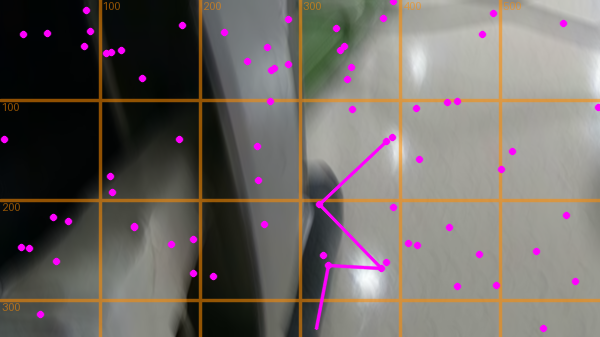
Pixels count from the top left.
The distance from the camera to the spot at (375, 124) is 40 cm.
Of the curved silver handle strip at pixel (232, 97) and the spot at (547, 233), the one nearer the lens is the curved silver handle strip at pixel (232, 97).
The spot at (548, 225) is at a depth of 32 cm.
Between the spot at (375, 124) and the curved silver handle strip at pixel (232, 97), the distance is 32 cm.
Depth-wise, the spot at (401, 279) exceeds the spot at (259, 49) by 19 cm.
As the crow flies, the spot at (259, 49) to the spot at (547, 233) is 27 cm.
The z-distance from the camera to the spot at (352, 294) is 29 cm.
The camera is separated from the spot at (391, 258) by 31 cm.
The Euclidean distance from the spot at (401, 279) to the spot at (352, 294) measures 3 cm.
